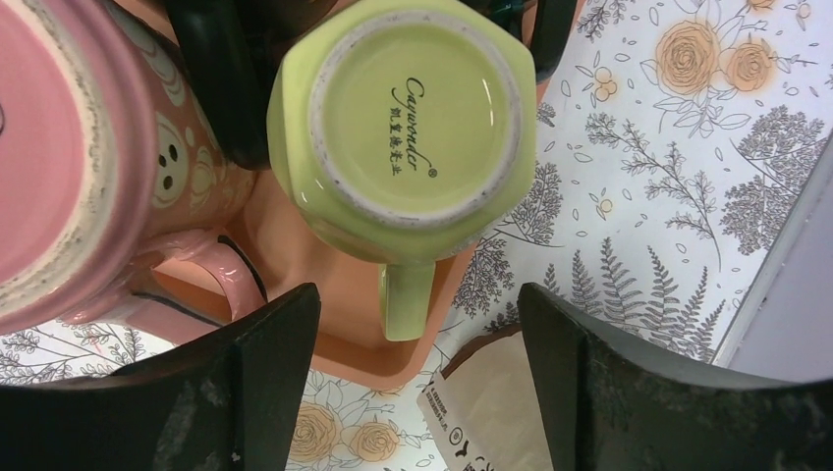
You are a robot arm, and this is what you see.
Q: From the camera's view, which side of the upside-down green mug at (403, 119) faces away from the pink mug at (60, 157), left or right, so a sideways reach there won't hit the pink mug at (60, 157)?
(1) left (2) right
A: 2
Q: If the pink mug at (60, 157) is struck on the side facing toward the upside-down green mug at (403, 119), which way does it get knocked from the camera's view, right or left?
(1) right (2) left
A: 2
